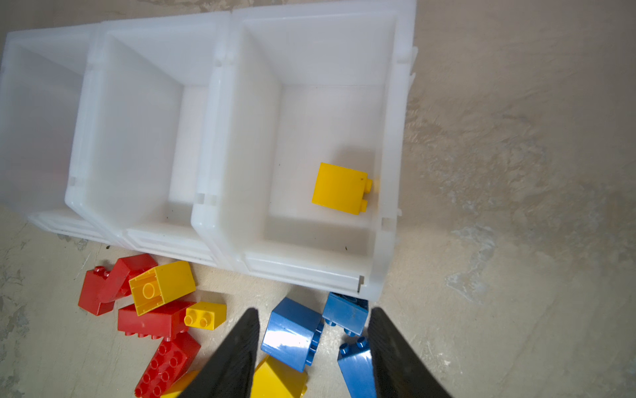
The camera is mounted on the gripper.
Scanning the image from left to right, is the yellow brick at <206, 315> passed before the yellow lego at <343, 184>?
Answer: Yes.
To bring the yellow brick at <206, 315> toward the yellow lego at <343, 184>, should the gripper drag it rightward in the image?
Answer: Yes.
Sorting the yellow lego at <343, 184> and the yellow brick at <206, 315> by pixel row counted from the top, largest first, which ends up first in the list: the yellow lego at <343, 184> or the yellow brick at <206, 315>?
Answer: The yellow brick.
